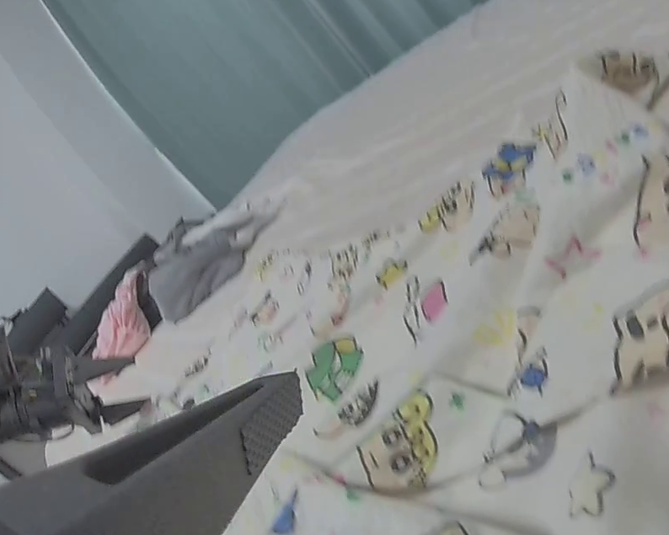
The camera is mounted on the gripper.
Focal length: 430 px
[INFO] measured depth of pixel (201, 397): 49.2 centimeters.
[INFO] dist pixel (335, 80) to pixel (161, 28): 103.2 centimeters.
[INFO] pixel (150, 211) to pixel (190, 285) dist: 223.6 centimeters.
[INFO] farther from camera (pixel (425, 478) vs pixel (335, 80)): Pixel (335, 80).
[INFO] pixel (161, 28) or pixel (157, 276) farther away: Pixel (161, 28).
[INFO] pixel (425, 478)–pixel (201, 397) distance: 35.3 centimeters.
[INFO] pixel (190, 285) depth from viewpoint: 80.8 centimeters.
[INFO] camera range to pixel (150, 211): 281.8 centimeters.
